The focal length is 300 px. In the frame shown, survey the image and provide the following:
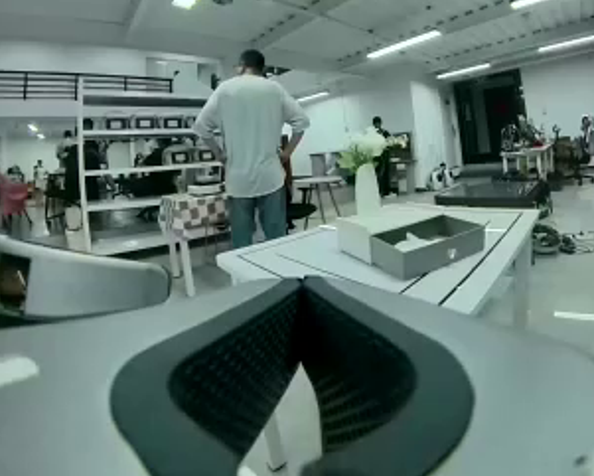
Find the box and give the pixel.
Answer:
(411,243)

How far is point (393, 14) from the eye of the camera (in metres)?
3.023

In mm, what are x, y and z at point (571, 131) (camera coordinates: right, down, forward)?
(4465, -1339, 3582)

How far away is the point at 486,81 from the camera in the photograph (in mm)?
4195

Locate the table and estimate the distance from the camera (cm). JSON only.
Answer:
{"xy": [318, 261], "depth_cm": 69.8}

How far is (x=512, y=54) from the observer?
142.15 inches

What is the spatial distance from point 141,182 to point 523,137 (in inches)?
211.12

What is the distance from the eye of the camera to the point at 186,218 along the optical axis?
6.771 feet

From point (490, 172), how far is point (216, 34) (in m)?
5.161

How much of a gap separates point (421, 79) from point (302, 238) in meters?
5.081

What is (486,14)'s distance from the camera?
2.747 meters

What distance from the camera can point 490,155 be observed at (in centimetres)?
462.3

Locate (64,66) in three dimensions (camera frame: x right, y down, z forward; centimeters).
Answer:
(-484.9, -307.3, 442.5)

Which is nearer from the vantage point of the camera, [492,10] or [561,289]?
[561,289]

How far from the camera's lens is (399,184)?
523.1 cm

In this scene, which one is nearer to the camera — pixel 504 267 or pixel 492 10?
pixel 504 267

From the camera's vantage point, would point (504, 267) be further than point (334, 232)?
No

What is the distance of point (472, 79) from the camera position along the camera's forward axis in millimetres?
4395

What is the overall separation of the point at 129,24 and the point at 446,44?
4.837 m
